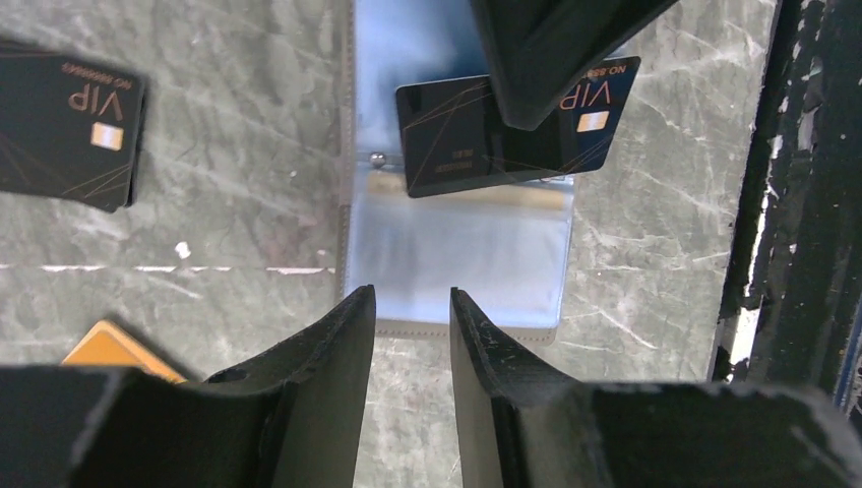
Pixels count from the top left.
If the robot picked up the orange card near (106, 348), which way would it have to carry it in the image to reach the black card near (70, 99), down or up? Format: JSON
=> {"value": "up"}
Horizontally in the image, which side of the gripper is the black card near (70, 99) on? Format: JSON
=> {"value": "left"}
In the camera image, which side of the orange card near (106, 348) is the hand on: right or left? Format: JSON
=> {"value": "right"}
